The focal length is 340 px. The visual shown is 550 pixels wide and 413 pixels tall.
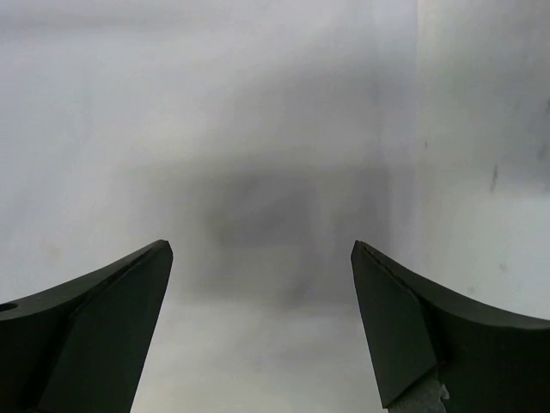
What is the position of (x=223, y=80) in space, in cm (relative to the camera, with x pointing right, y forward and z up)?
(-2.5, 16.2, 6.4)

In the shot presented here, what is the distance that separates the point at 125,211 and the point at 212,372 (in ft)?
0.422

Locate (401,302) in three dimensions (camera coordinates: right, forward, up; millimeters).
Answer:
(35, 93, -25)

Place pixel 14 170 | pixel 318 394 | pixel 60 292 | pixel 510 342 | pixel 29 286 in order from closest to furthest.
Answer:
pixel 510 342
pixel 60 292
pixel 14 170
pixel 29 286
pixel 318 394

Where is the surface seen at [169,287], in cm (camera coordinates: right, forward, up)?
(-6.6, 20.9, -4.7)

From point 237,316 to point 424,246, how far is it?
0.121m

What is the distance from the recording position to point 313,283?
8.03 inches

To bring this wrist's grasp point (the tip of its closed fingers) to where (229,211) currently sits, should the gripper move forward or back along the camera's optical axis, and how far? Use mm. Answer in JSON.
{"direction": "forward", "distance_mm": 39}

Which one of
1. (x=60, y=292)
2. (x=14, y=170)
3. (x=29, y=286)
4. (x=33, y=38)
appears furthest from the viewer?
(x=29, y=286)

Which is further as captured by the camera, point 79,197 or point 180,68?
point 79,197

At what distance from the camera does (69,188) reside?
7.33 inches

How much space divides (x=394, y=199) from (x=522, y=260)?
3.45 inches

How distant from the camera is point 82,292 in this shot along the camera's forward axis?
0.085 meters

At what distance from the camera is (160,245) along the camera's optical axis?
0.136 meters

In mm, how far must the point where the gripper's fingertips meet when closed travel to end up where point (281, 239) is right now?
45

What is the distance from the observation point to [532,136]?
0.548 ft

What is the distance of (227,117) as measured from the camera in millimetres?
169

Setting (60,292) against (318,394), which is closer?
(60,292)

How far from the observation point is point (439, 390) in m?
0.072

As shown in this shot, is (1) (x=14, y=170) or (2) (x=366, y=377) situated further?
(2) (x=366, y=377)

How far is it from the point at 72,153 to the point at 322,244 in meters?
0.146

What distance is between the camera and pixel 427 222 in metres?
0.186

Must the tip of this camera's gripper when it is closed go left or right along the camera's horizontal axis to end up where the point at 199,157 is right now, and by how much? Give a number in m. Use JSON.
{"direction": "left", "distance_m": 0.033}

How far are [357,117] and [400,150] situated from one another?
0.094 feet

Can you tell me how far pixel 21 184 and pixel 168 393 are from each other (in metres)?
0.171

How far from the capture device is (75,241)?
0.652 ft

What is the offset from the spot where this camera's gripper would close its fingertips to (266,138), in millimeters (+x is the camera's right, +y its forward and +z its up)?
(2, 23, 54)
